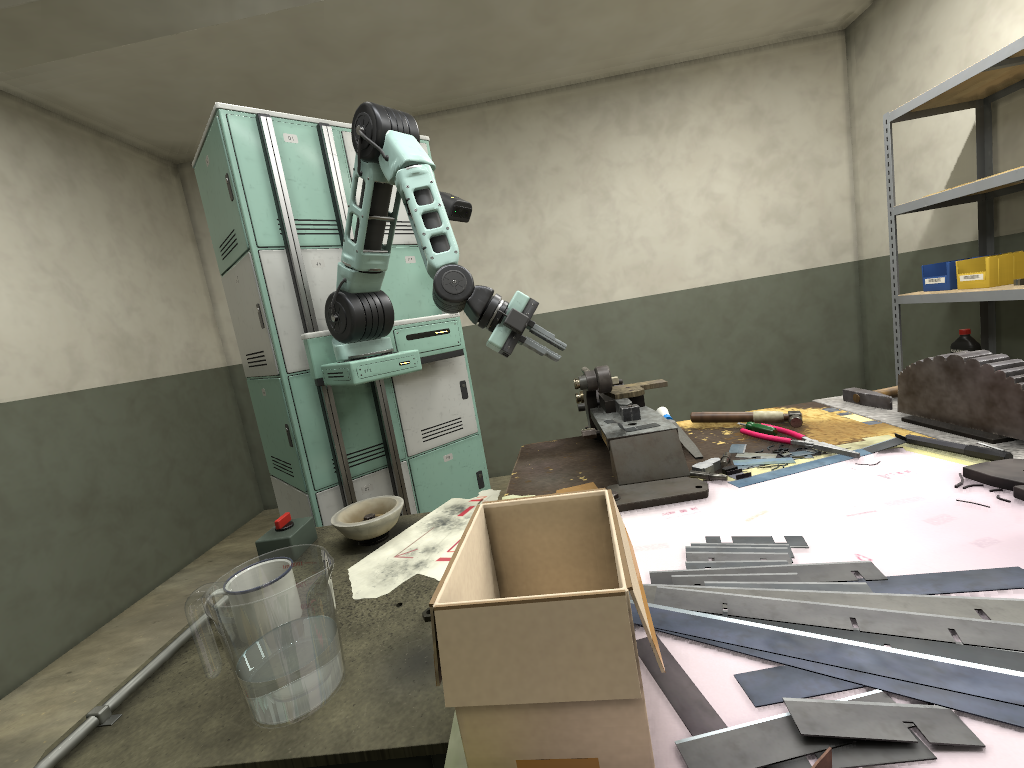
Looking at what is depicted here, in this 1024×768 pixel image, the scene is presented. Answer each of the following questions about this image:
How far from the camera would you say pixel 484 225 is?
10.468 ft

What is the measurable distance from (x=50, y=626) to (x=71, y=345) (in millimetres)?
1310

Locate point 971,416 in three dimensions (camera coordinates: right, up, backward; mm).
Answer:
(689, -49, -686)

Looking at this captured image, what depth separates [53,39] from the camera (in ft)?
4.128

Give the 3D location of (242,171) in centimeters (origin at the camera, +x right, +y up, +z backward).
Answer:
(-61.5, 48.5, -104.3)

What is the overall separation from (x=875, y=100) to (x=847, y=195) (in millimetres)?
541

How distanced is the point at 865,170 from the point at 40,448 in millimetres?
4786

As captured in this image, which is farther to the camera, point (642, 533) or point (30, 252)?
point (30, 252)

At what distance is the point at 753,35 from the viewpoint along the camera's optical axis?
2.802 m

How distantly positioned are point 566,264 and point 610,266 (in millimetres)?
306

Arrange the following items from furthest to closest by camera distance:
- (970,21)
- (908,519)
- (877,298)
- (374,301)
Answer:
(877,298) → (970,21) → (374,301) → (908,519)

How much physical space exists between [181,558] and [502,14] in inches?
137.37

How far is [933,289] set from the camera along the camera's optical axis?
214.4cm

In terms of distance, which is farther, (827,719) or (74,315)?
(74,315)

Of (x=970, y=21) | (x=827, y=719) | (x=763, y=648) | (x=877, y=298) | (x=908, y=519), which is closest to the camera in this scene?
(x=827, y=719)

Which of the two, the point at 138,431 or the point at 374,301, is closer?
the point at 374,301

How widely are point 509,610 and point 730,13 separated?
3.379 metres

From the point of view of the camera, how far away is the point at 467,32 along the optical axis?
2.319 m

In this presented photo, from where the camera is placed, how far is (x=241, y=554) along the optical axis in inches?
110.94

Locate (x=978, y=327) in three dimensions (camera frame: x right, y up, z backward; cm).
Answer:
(237.9, 28.8, -233.3)

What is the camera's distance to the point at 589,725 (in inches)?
10.19

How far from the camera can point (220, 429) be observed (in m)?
3.247

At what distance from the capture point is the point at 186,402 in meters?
2.980
